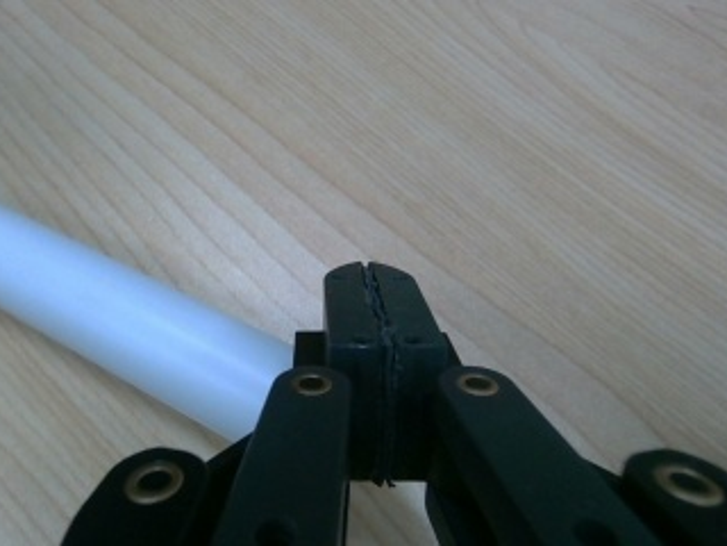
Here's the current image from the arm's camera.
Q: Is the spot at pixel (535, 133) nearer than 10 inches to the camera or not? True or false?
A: true
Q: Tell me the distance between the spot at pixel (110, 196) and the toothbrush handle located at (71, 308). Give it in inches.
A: 1.9 inches
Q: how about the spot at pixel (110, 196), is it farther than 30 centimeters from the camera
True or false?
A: false
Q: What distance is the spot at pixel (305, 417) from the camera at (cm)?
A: 6.4 centimeters
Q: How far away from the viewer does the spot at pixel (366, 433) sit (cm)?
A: 7.9 centimeters
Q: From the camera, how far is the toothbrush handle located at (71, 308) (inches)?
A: 4.6 inches
